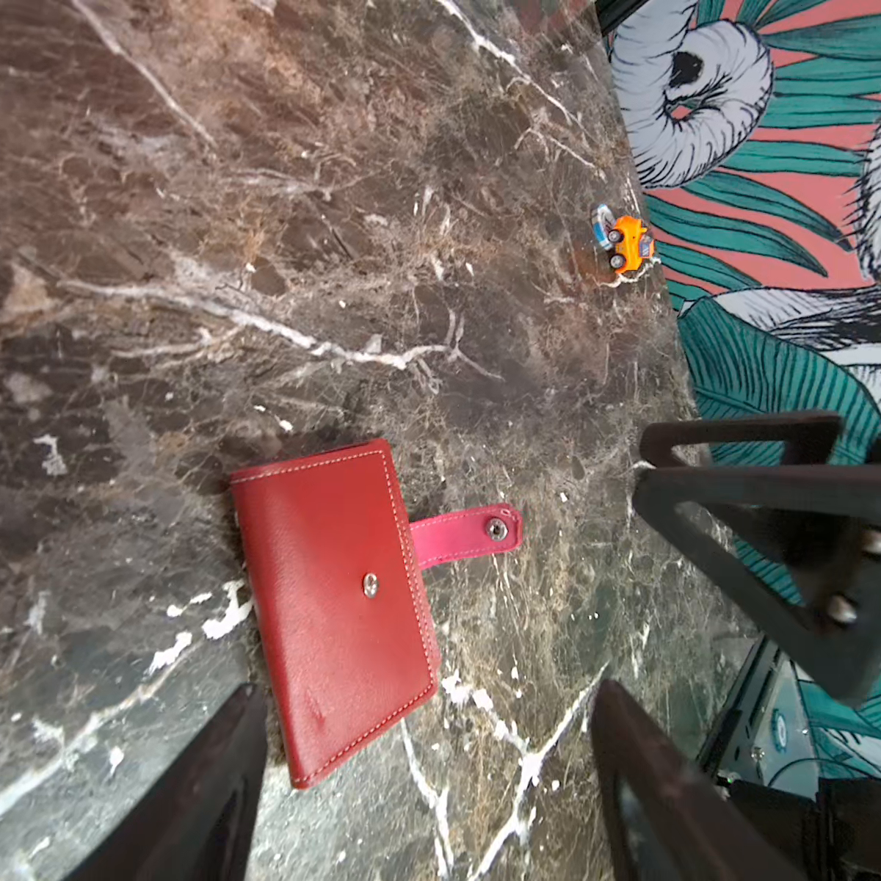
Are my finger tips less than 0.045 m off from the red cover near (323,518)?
no
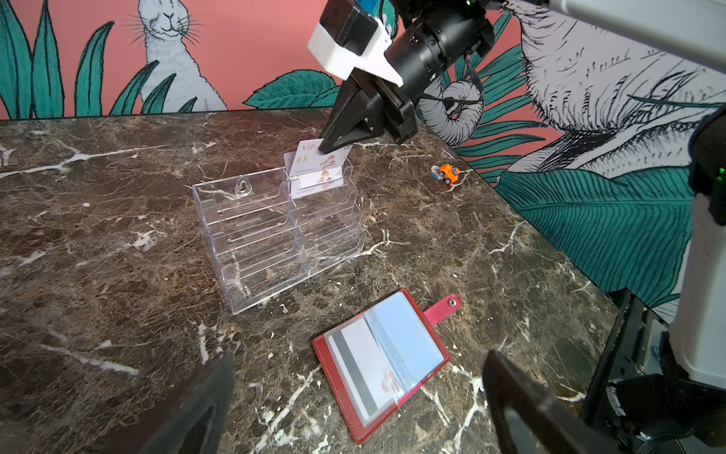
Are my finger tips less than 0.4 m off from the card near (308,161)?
yes
